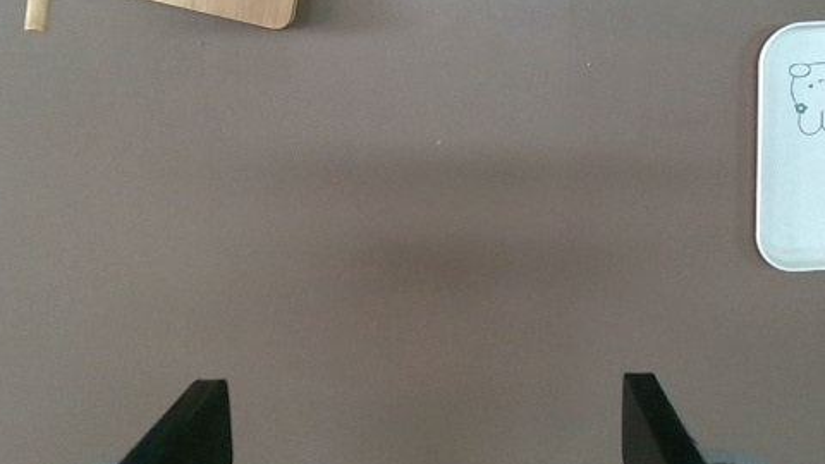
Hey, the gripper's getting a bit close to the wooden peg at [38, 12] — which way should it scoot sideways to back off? Right
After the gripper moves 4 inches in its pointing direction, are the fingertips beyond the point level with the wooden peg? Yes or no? No
